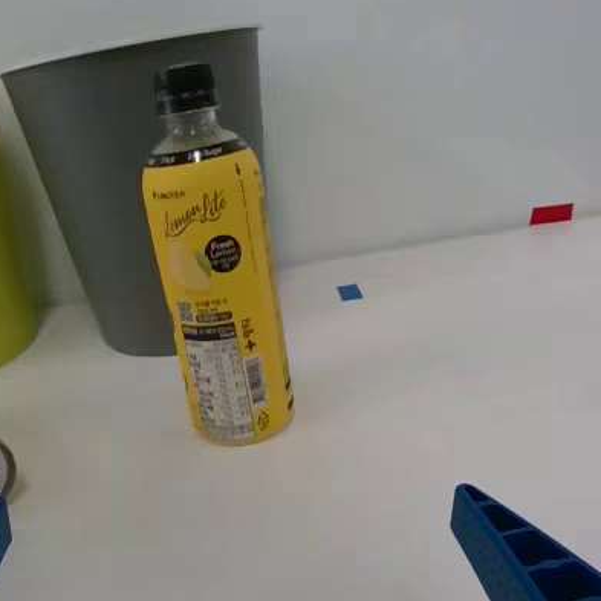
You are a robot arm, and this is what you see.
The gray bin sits 40 cm from the camera.
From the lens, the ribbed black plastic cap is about 28 cm away.
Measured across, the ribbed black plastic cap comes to 2 cm.
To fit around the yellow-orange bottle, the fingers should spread 6 cm.
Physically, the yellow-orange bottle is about 20 cm in length.
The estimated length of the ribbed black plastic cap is 3 cm.
